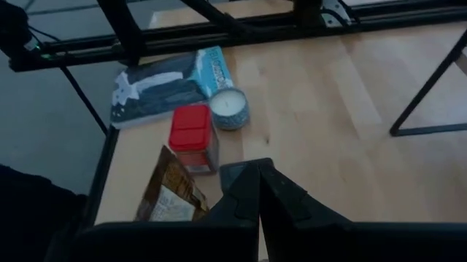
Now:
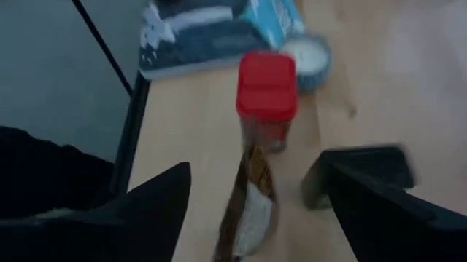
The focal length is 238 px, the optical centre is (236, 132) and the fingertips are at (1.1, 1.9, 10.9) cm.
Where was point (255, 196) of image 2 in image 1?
[172, 197]
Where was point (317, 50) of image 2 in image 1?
[237, 99]
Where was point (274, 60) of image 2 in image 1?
[195, 109]
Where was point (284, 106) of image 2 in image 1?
[199, 140]
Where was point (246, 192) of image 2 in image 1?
[159, 192]
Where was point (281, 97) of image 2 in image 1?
[198, 134]
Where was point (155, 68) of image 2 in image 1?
[123, 120]
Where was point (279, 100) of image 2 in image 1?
[196, 136]
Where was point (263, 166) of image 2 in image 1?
[179, 179]
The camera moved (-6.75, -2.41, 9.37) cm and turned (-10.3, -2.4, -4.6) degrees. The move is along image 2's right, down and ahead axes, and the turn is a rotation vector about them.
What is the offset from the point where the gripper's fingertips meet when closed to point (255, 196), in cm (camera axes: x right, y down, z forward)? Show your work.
Match in image 1: (172, 197)
Lens distortion: small
Corrected for the turn = (172, 197) rotated by (10.3, 2.4, 4.6) degrees = (181, 148)
Disparity in x = 181 - 255 = -74 px
Pixels from centre = 181 - 236 = -55 px
Depth = (focal length * move right - pixels from centre * move ahead) / disparity = (238 * (-6.75) - (-55) * 9.37) / (-74) = (-1606.5 - (-515.35)) / (-74) = -1091.15 / (-74) = 14.7 cm
Right of the camera = (x - centre x) * depth / focal length = (255 - 236) * 14.7 / 238 = 1.2 cm
Down from the camera = (y - centre y) * depth / focal length = (196 - 132) * 14.7 / 238 = 4.0 cm
Offset = (right, down, depth) - fingertips = (1.2, 4.0, 14.7) - (1.1, 1.9, 10.9) = (0.1, 2.1, 3.8) cm
Between the fingers? no
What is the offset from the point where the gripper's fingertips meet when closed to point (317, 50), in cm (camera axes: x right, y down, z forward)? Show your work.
Match in image 1: (237, 99)
Lens distortion: small
Corrected for the turn = (237, 99) rotated by (10.3, 2.4, 4.6) degrees = (252, 54)
Disparity in x = 252 - 317 = -65 px
Pixels from centre = 252 - 236 = 16 px
Depth = (focal length * move right - pixels from centre * move ahead) / disparity = (238 * (-6.75) - 16 * 9.37) / (-65) = (-1606.5 - 149.92) / (-65) = -1756.42 / (-65) = 27.0 cm
Right of the camera = (x - centre x) * depth / focal length = (317 - 236) * 27.0 / 238 = 9.2 cm
Down from the camera = (y - centre y) * depth / focal length = (50 - 132) * 27.0 / 238 = -9.3 cm
Offset = (right, down, depth) - fingertips = (9.2, -9.3, 27.0) - (1.1, 1.9, 10.9) = (8.1, -11.2, 16.1) cm
Between the fingers? no
